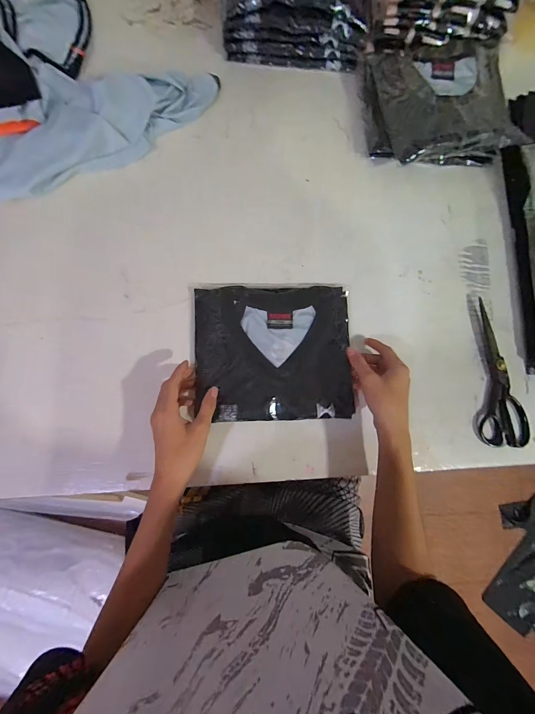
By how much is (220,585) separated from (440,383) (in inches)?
16.94

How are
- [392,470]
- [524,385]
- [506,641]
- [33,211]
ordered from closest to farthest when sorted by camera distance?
[392,470]
[33,211]
[524,385]
[506,641]

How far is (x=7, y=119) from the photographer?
431 mm

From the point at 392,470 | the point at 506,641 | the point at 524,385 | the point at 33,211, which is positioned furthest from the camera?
the point at 506,641

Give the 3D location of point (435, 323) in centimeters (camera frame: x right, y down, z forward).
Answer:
(28.6, -5.8, 48.4)

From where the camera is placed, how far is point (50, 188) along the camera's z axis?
1.408ft

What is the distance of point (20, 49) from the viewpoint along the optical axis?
17.16 inches

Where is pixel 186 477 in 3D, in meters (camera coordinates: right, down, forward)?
(-0.098, 0.146, 0.342)

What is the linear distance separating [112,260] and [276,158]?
1.096ft

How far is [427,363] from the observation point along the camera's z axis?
1.574 ft

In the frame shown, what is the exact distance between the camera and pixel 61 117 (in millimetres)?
429

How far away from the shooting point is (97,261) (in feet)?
1.410

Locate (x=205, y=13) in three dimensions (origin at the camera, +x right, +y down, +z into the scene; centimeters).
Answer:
(-11.1, -62.0, 51.2)

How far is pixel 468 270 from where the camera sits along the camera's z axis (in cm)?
50.3

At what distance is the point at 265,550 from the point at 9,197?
61.5cm

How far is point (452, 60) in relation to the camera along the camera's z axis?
0.469 metres

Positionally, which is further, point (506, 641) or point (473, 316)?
point (506, 641)

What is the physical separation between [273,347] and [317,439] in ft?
0.510

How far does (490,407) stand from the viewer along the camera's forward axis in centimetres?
46.2

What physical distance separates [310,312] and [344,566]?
1.278 feet

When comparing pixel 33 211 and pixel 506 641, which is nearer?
pixel 33 211

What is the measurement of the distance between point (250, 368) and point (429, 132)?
482 mm

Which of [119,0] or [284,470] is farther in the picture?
[119,0]
